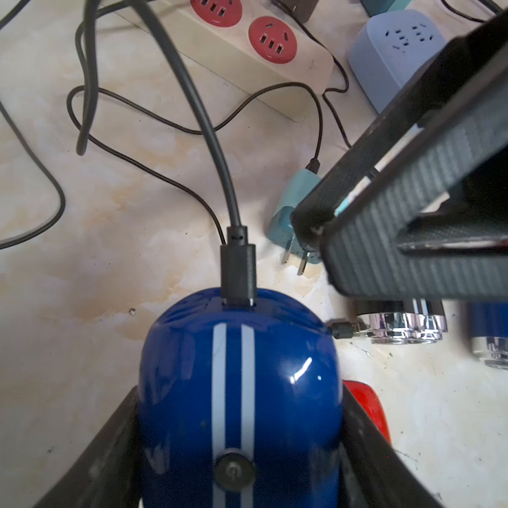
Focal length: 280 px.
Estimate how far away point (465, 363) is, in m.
0.212
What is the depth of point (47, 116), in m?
0.171
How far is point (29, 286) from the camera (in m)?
0.145
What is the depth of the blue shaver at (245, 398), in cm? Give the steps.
True size: about 5.2 cm
Edge pixels: (137, 398), (342, 398)
Apparent size = 342 - 137 = 205 px
Depth = focal length * true size / apparent size = 280 * 5.2 / 205 = 7.1 cm
